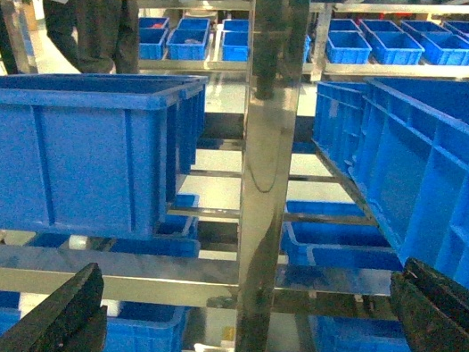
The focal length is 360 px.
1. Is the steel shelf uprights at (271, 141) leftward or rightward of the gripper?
right
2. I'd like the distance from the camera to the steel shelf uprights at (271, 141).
30.3 centimetres
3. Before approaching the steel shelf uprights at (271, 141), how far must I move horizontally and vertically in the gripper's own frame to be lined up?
right 3.3 centimetres, down 5.2 centimetres
